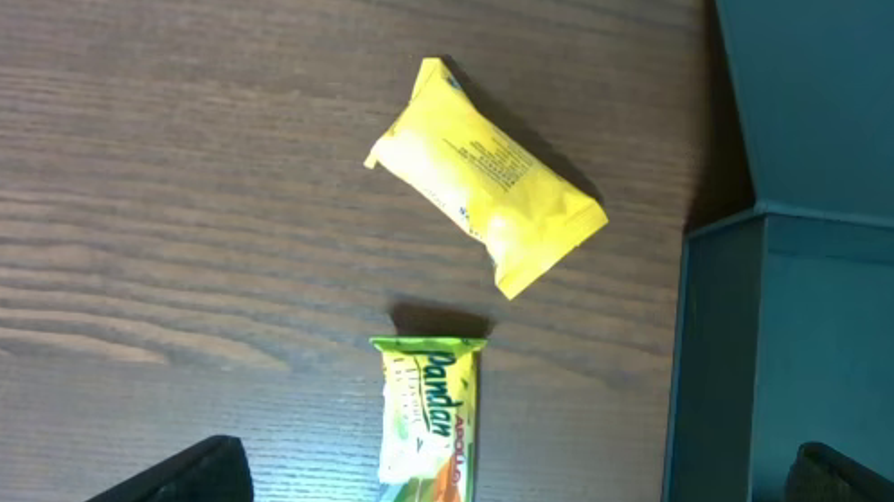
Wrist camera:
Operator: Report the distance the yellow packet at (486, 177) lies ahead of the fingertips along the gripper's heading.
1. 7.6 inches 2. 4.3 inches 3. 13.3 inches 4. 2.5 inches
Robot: 1. 7.6 inches
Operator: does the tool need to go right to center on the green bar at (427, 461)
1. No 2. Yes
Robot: 1. No
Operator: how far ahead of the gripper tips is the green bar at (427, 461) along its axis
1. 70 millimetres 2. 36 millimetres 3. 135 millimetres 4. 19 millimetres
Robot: 3. 135 millimetres
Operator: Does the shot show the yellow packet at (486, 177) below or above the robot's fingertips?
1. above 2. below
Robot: 1. above
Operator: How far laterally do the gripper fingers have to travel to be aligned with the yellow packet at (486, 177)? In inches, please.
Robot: left by 0.5 inches
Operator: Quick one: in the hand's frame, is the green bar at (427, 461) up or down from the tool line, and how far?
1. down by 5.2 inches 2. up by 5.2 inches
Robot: 1. down by 5.2 inches
